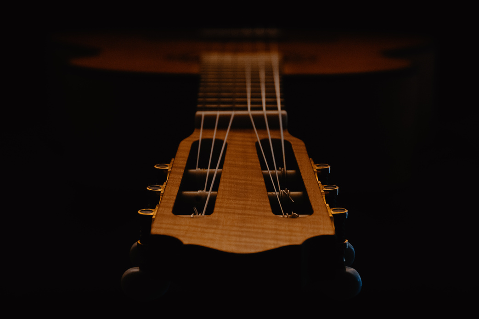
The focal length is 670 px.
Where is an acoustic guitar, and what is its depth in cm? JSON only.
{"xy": [241, 166], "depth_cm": 32.2}
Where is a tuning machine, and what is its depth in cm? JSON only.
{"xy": [340, 231], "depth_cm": 27.5}
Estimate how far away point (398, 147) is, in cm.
58.7
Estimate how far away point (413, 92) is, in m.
0.58
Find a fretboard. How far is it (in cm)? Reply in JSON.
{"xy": [234, 85], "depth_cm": 50.4}
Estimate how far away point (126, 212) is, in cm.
60.4
